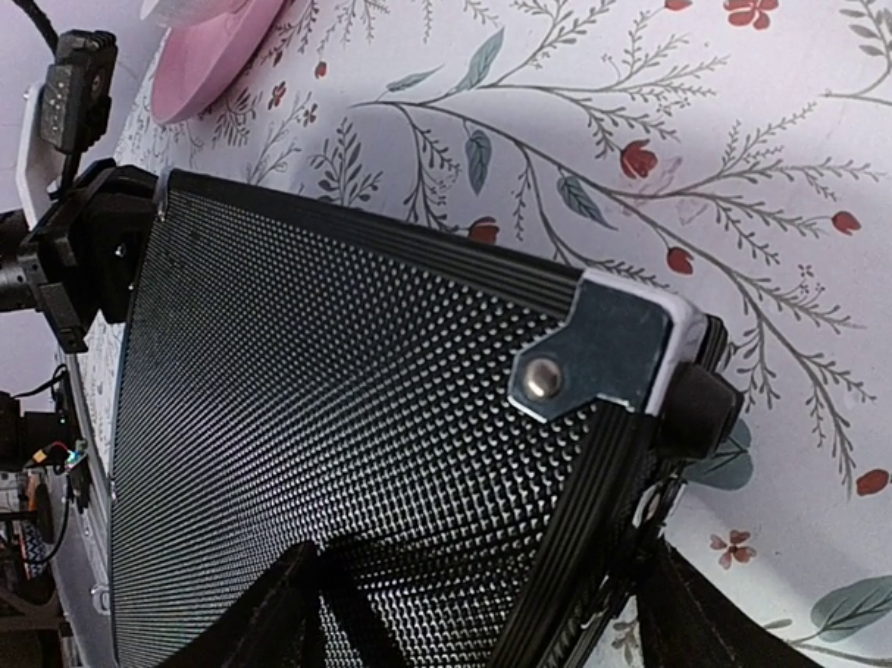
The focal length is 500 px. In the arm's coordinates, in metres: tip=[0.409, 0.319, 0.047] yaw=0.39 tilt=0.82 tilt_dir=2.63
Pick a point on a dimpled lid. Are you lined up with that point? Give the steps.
Dimpled lid: pixel (338, 404)
Spot straight below the gripper: (479, 569)
Error right in the image ≈ -0.018 m
Error up in the image ≈ 0.035 m
Image right, in the arm's axes = (cos(yaw), sin(yaw)) = (cos(0.39), sin(0.39)) = (0.925, 0.380)
Image up, in the arm's axes = (-sin(yaw), cos(yaw)) = (-0.380, 0.925)
Move = error right × image right + error up × image up = -0.018 × (0.925, 0.380) + 0.035 × (-0.380, 0.925) = (-0.030, 0.026) m
Target = tip + move = (0.409, 0.319) + (-0.030, 0.026) = (0.379, 0.345) m
Distance to move = √((-0.030)² + 0.026²) = 0.040 m
Lined up (within 0.02 m)? 0.040 ≥ 0.02, so no
